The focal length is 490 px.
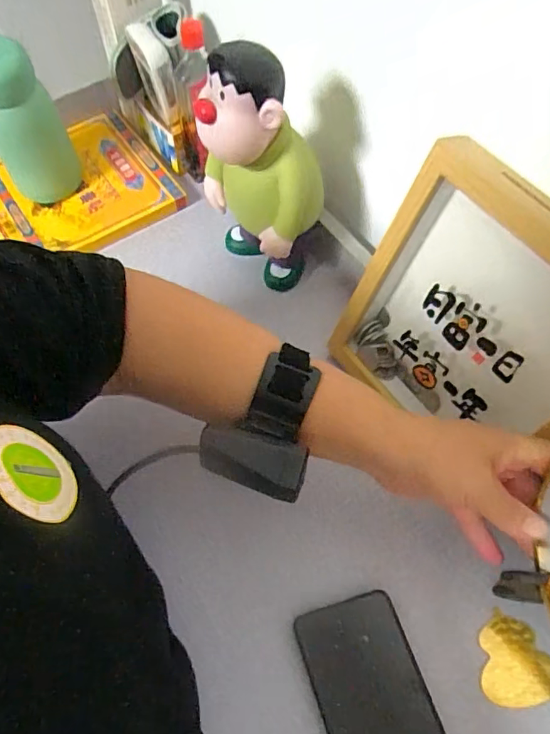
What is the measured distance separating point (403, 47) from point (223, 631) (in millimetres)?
786

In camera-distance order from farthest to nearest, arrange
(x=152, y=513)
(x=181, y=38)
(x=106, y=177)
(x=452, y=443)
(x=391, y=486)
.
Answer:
(x=106, y=177)
(x=181, y=38)
(x=152, y=513)
(x=391, y=486)
(x=452, y=443)

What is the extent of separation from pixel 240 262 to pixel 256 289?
0.126ft

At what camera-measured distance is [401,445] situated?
308mm

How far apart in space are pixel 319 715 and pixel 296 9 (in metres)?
0.813

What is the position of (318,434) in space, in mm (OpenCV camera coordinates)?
(29, 47, 326)

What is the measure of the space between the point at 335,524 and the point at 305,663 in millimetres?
111

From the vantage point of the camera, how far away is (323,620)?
0.354 meters

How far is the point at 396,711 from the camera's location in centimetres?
31.9

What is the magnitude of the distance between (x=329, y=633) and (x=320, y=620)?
0.011 meters

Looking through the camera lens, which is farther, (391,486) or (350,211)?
(350,211)

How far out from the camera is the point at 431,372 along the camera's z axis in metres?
0.401

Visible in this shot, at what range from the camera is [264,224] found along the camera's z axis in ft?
1.549

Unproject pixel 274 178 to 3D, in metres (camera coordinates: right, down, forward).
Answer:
(-0.002, -0.145, 0.425)

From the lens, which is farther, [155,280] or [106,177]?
[106,177]

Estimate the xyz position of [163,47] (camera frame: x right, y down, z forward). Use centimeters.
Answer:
(-11.6, -31.9, 55.9)

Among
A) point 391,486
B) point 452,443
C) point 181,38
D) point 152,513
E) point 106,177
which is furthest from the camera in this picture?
point 106,177

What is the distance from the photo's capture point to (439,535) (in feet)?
1.322

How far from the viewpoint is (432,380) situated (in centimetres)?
40.4

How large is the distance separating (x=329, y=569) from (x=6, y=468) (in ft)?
0.854

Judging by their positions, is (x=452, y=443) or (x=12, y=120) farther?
(x=12, y=120)

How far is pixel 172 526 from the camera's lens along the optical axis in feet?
1.282

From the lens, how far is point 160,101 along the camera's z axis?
593 millimetres
